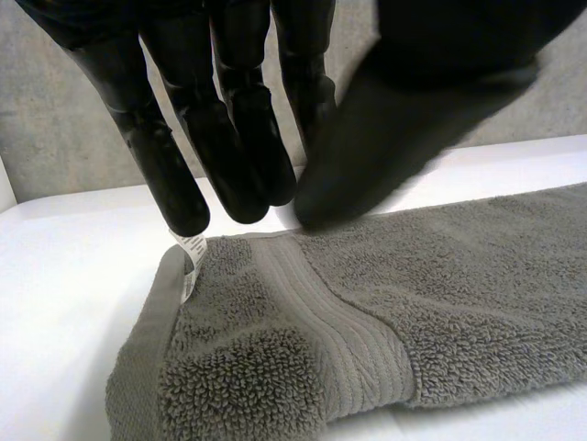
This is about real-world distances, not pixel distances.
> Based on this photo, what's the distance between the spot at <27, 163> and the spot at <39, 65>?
Roughly 15.6 cm in a straight line.
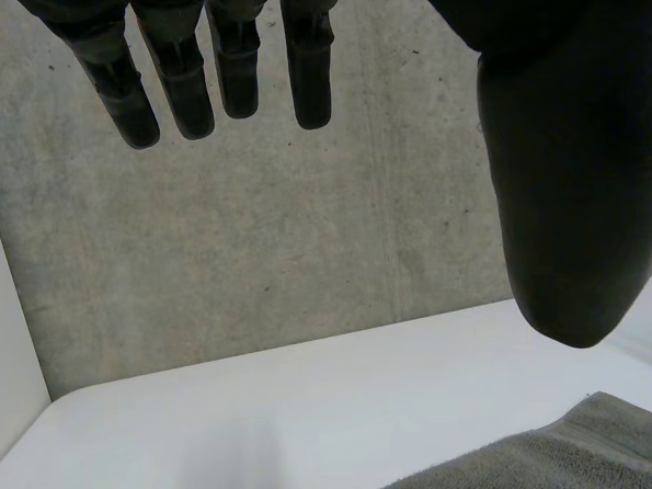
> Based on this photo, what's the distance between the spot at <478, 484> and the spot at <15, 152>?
Roughly 69.4 cm in a straight line.
